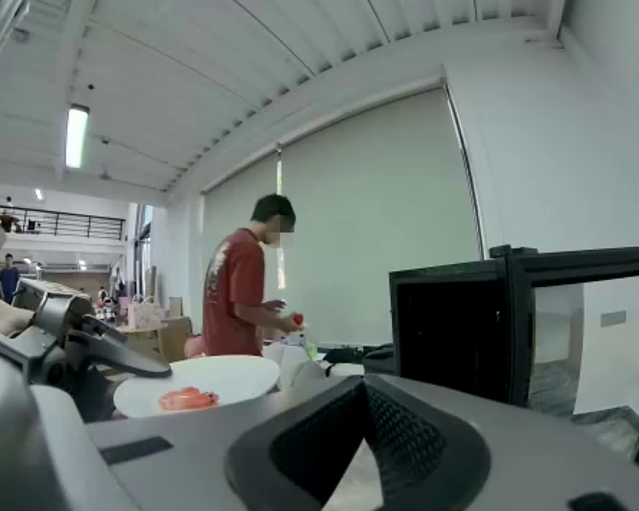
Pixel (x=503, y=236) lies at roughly 0.92 metres from the camera.
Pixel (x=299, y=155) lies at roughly 2.16 metres from the camera.
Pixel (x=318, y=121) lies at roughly 1.98 metres from the camera.
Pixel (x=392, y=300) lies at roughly 0.54 metres from the camera.
